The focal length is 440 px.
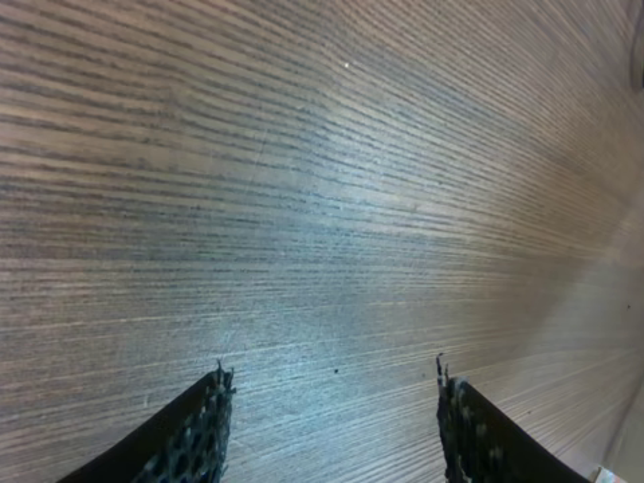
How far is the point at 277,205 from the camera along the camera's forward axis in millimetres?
134

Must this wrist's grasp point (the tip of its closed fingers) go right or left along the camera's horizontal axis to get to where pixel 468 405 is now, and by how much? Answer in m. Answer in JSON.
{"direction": "right", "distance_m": 0.023}

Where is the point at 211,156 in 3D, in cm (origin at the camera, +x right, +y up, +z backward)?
(-2.9, 2.2, -11.6)

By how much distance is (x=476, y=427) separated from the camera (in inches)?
2.79

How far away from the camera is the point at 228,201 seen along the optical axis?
0.405ft

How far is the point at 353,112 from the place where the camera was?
0.139 meters

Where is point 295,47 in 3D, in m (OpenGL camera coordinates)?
(-0.007, 0.053, -0.119)

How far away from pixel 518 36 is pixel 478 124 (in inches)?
1.59

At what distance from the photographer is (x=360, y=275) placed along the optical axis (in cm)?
16.9

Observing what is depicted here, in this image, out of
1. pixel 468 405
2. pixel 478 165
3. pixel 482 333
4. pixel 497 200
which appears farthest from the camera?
pixel 482 333

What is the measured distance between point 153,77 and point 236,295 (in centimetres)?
6.6

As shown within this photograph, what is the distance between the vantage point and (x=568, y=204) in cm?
27.2

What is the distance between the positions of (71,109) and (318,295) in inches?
3.76

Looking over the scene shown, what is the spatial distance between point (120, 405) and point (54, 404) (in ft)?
0.055

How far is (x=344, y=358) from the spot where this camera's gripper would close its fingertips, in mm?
87

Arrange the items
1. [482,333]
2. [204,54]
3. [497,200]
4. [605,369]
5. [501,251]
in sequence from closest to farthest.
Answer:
[204,54] → [497,200] → [501,251] → [482,333] → [605,369]

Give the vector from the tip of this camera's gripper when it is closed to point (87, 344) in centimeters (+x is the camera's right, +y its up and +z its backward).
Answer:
(-6.3, 0.8, -1.8)

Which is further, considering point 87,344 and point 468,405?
point 87,344

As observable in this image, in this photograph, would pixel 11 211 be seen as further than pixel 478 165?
No

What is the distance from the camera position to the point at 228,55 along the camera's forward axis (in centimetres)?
10.9

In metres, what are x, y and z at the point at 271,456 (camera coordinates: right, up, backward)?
(-0.020, -0.086, -0.174)

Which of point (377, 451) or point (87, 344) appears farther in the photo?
point (377, 451)

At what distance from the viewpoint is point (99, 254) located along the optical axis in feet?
0.351

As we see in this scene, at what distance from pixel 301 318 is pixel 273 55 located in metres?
0.087

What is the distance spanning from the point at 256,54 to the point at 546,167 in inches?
7.36

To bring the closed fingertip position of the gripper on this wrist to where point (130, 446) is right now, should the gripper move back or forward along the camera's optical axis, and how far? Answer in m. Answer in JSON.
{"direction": "back", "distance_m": 0.032}

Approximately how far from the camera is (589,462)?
70.6 centimetres
